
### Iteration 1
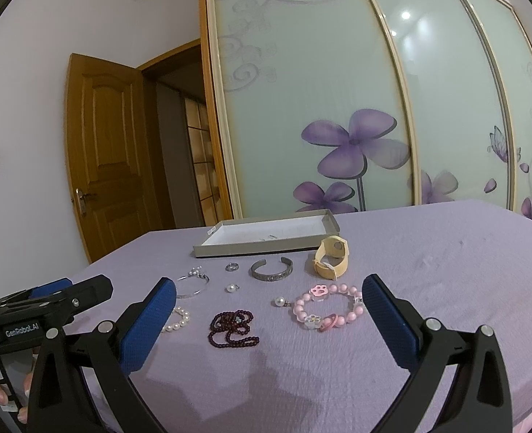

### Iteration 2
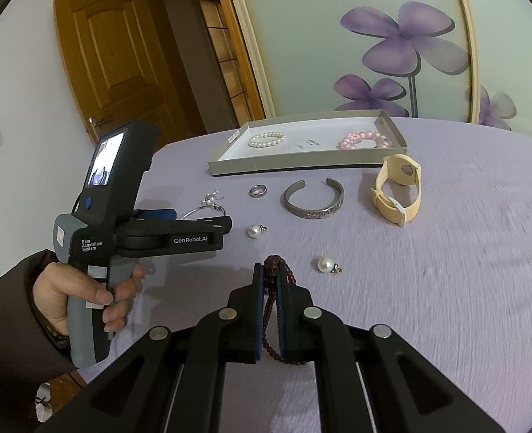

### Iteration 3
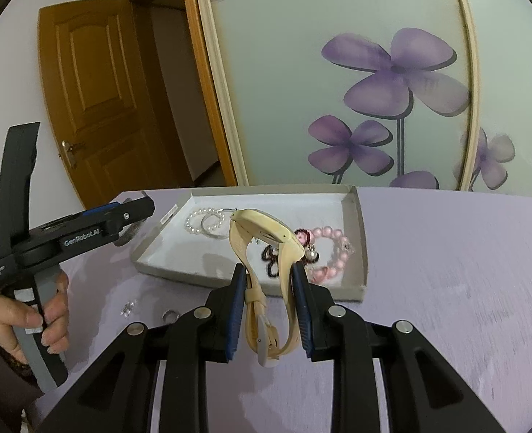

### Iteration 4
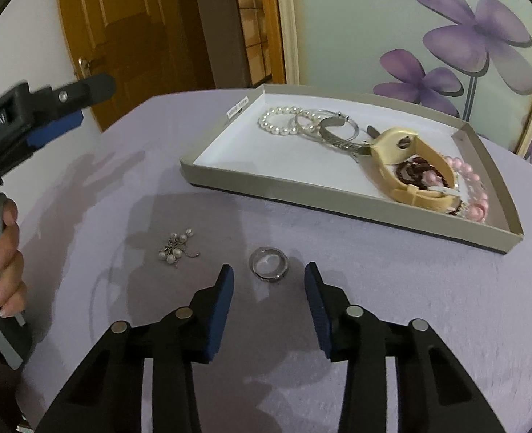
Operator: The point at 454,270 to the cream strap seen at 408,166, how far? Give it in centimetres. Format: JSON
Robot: {"estimate_cm": 10.5}
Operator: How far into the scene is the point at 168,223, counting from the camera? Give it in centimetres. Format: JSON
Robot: {"estimate_cm": 18.4}
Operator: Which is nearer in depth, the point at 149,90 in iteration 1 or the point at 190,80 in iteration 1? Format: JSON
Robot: {"estimate": "point at 149,90 in iteration 1"}
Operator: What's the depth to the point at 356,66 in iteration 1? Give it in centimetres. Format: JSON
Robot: {"estimate_cm": 78.5}
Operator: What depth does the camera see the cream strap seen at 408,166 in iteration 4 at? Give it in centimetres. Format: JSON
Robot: {"estimate_cm": 17.6}
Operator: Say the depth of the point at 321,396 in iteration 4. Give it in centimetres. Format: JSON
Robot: {"estimate_cm": 9.3}
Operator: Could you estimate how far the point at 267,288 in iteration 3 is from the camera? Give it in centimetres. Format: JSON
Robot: {"estimate_cm": 22.4}
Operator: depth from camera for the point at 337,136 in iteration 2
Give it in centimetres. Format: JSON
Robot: {"estimate_cm": 37.1}
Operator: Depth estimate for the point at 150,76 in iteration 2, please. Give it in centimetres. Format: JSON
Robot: {"estimate_cm": 128.6}
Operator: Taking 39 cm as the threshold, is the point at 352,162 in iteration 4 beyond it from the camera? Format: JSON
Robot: {"estimate": false}
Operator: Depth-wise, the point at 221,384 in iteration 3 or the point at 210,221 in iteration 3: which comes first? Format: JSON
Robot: {"estimate": "point at 221,384 in iteration 3"}
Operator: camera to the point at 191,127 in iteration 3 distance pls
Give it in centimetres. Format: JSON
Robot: {"estimate_cm": 204.1}
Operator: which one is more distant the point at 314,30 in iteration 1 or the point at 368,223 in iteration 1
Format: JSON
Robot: {"estimate": "point at 314,30 in iteration 1"}
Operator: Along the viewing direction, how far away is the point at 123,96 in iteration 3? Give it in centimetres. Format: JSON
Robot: {"estimate_cm": 119.0}
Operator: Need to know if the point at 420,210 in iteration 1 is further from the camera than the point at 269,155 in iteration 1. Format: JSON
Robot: {"estimate": false}
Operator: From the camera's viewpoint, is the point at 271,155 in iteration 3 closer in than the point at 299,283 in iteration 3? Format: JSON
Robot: {"estimate": false}
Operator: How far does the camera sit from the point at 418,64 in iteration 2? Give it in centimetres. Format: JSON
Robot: {"estimate_cm": 51.1}
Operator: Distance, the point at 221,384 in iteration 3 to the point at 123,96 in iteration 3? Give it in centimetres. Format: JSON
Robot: {"estimate_cm": 173.7}
